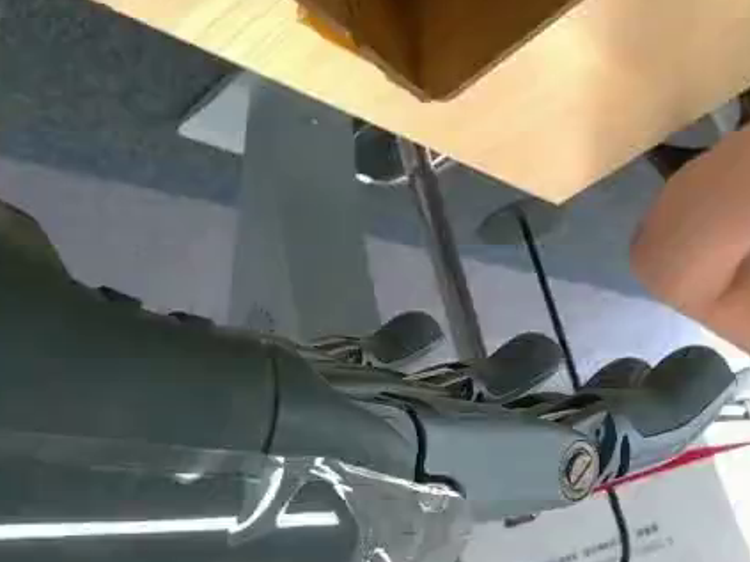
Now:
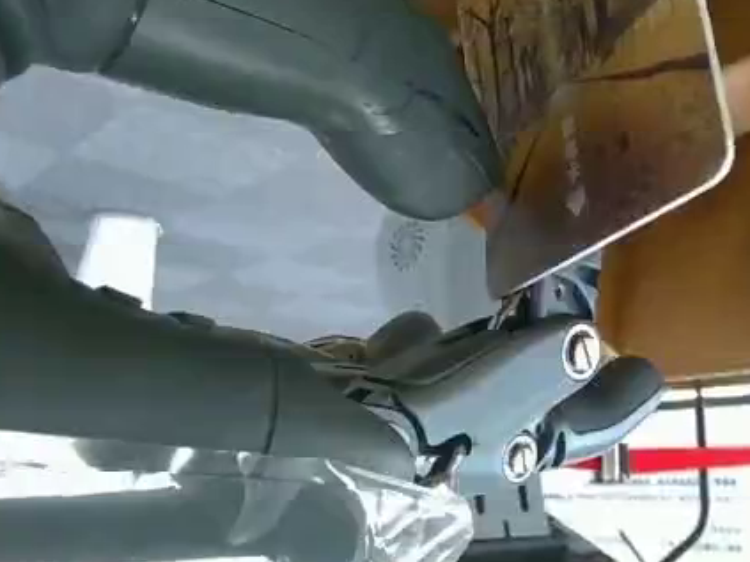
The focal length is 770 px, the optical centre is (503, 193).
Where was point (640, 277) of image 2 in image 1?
[422, 31]
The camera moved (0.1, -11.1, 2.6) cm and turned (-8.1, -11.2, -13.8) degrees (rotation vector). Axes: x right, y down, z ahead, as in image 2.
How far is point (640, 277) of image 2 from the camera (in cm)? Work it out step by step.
In image 1: (422, 31)
Lens distortion: small
Without the rotation = (422, 31) rotated by (8.1, 11.2, 13.8) degrees = (628, -84)
Parallax in y = -84 - 277 = -361 px
Pixels from centre = -84 - 193 = -277 px
Depth = (focal length * move down - pixels from centre * move ahead) / parallax = (770 * (-11.1) - (-277) * 2.6) / (-361) = (-8547 - (-720.2)) / (-361) = -7826.8 / (-361) = 21.7 cm
